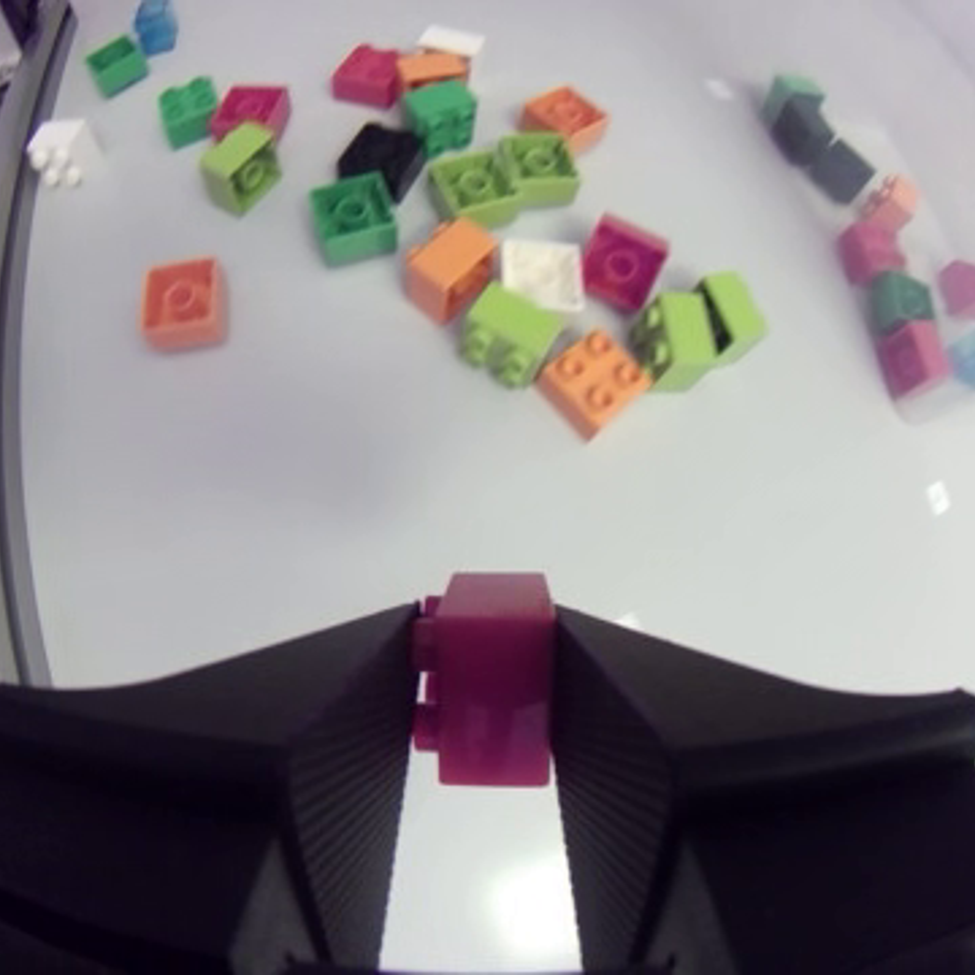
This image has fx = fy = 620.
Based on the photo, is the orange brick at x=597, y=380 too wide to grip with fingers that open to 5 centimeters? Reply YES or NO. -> NO
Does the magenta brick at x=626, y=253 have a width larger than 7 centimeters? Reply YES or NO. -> NO
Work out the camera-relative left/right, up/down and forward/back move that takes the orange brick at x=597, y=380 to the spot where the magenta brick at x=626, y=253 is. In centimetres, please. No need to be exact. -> 2 centimeters right / 6 centimeters up / 1 centimeter forward
